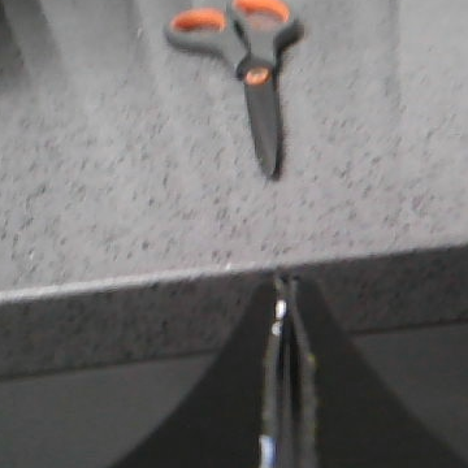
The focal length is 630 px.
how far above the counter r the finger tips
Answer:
Approx. 5.8 centimetres
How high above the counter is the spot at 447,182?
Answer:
Approx. 0.0 centimetres
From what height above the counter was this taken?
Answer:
Approx. 14.8 centimetres
